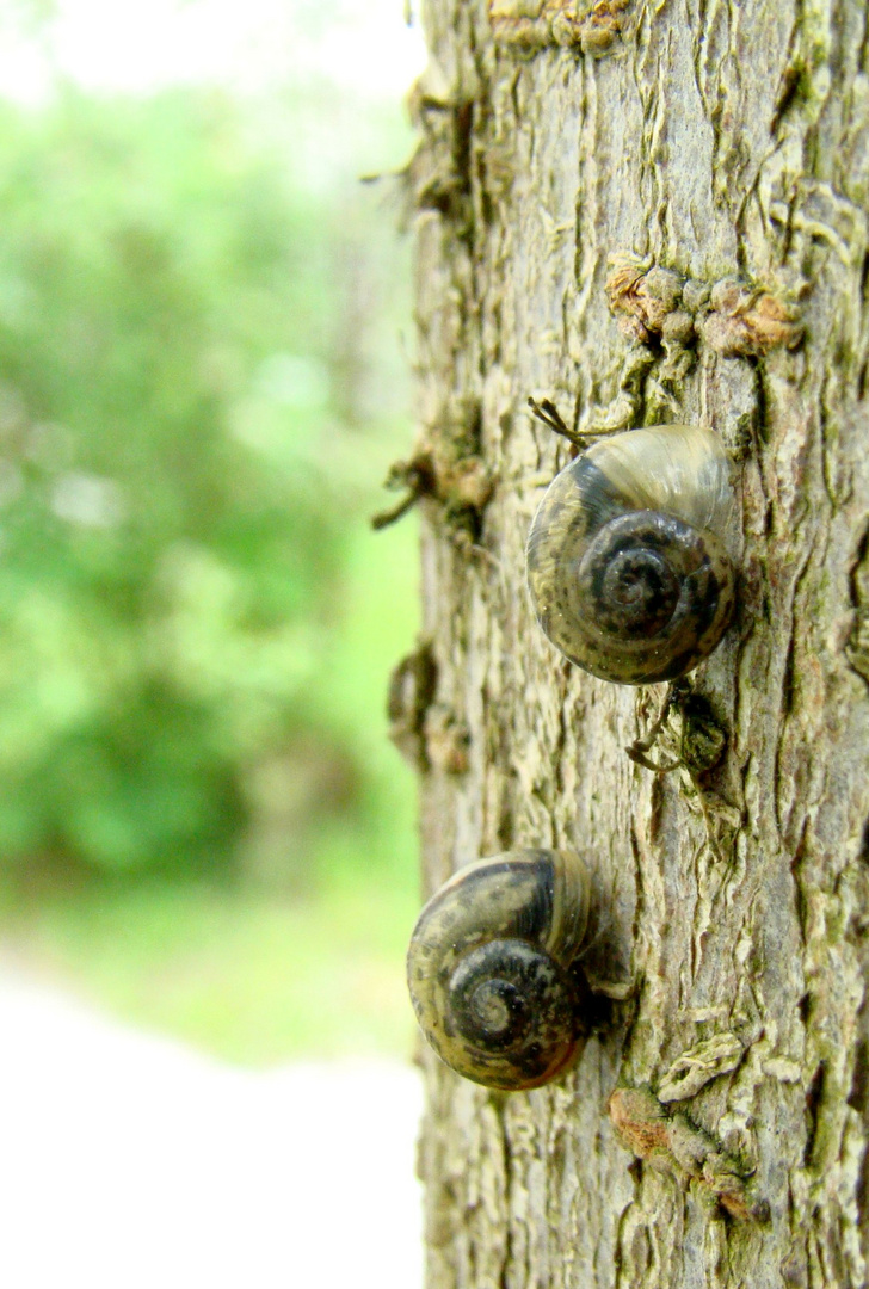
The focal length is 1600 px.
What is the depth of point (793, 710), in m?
0.113
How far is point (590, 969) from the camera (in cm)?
13.0
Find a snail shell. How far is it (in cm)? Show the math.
Position in the image: (636, 554)
Endpoints: (610, 678), (661, 425)
Size in the image = sqrt((661 - 610)^2 + (678 - 425)^2) = 258 px
Real size: about 1.8 cm
Depth = focal length * real size / size in the image = 1600 * 1.8 / 258 = 11.2 cm
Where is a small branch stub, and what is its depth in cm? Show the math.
Position in the image: (682, 1151)
Endpoints: (611, 1096), (769, 1217)
Size in the image = sqrt((769 - 611)^2 + (1217 - 1096)^2) = 199 px
Real size: about 1.5 cm
Depth = focal length * real size / size in the image = 1600 * 1.5 / 199 = 12.1 cm
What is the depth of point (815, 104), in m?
0.109
